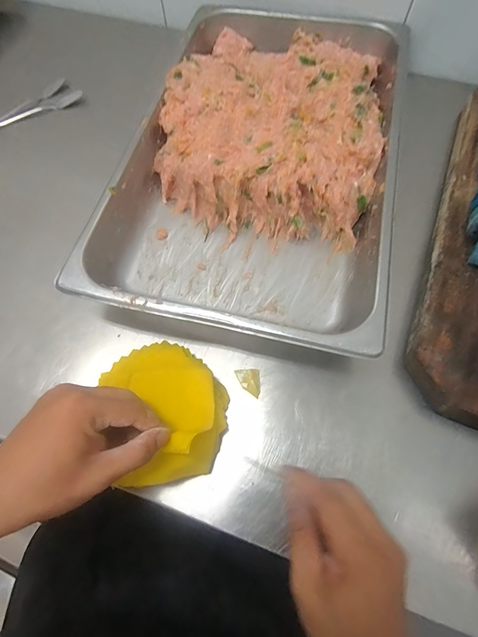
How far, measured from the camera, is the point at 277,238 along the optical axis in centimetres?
42.1

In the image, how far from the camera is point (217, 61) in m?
0.440

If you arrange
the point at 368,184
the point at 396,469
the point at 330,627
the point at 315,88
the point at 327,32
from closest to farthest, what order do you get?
the point at 330,627 → the point at 396,469 → the point at 368,184 → the point at 315,88 → the point at 327,32

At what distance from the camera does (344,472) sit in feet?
1.045

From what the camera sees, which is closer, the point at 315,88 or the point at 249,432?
the point at 249,432

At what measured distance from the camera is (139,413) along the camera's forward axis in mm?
264

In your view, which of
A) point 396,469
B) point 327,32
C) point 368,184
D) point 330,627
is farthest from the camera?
point 327,32

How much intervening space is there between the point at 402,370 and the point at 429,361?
38 millimetres

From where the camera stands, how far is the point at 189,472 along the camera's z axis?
0.974ft

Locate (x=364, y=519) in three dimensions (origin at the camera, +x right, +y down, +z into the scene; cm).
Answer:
(8.4, 13.4, 22.9)

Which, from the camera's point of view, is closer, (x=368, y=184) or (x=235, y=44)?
(x=368, y=184)

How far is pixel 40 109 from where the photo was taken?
1.732 ft

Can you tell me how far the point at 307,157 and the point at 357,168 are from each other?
2.58 inches

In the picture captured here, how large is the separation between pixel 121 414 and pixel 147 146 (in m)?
0.340

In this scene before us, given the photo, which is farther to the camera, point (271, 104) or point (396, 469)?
point (271, 104)

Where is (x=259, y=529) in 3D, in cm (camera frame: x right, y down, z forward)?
(1.8, 18.8, 30.5)

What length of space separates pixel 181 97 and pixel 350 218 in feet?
0.868

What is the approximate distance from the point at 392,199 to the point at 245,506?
344mm

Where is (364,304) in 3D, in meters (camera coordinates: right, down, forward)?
(0.121, -0.014, 0.329)

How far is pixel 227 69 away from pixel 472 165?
0.334 meters

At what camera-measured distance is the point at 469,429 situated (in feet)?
1.070

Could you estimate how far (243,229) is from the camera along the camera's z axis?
0.430m

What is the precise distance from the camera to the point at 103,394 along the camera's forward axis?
10.11 inches
